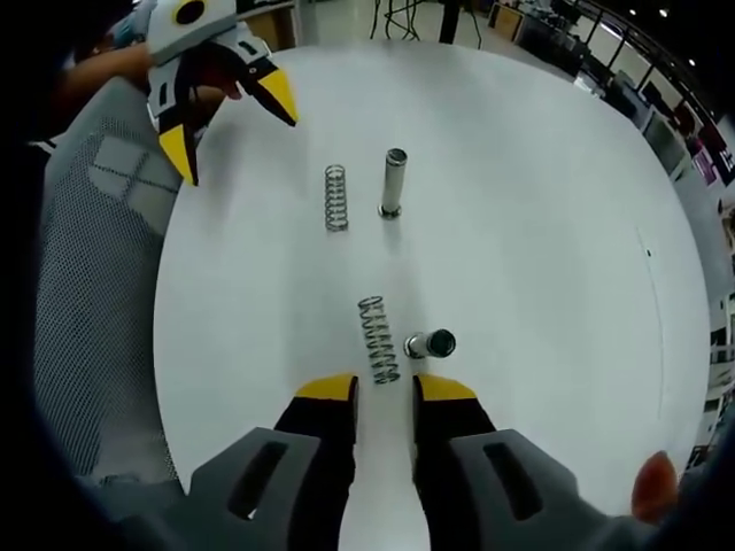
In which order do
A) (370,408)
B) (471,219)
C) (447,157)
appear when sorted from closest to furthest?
(370,408), (471,219), (447,157)

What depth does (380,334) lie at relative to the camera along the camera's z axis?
0.143 meters

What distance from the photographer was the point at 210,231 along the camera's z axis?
16.6 cm

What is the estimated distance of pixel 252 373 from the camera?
0.437ft

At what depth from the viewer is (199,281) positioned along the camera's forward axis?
152 mm

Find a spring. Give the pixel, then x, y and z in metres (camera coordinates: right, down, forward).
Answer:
(378, 338), at (0.001, 0.040, 0.143)

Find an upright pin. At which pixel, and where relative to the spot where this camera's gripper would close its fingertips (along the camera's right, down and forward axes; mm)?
(431,342), offset (17, -35, -37)

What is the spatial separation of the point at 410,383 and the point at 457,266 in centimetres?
8.3

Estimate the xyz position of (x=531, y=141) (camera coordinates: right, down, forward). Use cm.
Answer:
(18.1, -15.2, 21.3)

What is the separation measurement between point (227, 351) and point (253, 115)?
0.256 metres

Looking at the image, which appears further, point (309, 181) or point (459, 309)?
point (309, 181)

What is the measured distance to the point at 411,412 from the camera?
12.9 cm

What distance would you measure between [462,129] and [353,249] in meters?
0.175

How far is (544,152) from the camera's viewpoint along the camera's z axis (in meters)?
0.209

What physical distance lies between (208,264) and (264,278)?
5.5cm

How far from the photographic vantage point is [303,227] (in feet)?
0.548

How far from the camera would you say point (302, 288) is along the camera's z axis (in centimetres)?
15.3

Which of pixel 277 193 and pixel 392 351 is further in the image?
pixel 277 193

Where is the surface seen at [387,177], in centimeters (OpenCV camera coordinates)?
(0.6, -5.4, 13.2)
